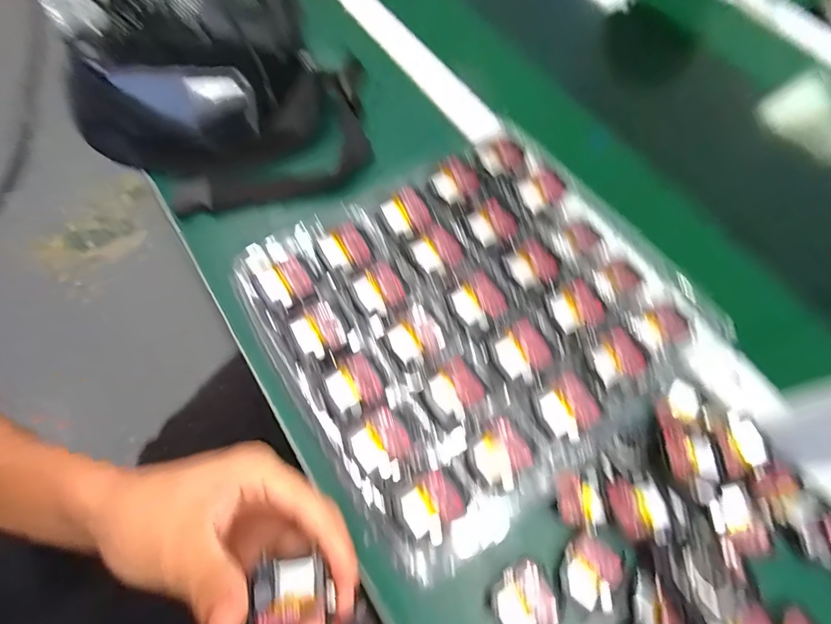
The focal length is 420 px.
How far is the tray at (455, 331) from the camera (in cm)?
33.7
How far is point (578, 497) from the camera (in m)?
0.293
